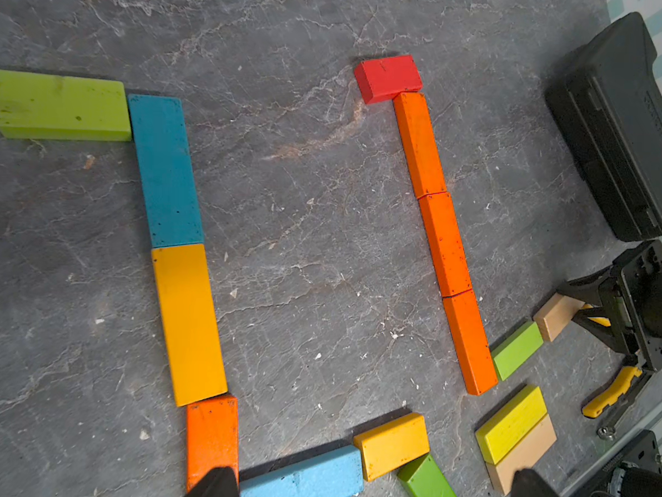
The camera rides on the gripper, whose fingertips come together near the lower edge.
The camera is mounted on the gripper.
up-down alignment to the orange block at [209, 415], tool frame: 8.4 cm down
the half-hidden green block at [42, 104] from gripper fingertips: 25.2 cm
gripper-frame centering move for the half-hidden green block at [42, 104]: 18.0 cm to the left, 7.6 cm up
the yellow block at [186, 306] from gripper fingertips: 17.8 cm
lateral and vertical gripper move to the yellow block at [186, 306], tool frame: 11.3 cm to the left, 2.9 cm down
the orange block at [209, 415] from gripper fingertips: 16.7 cm
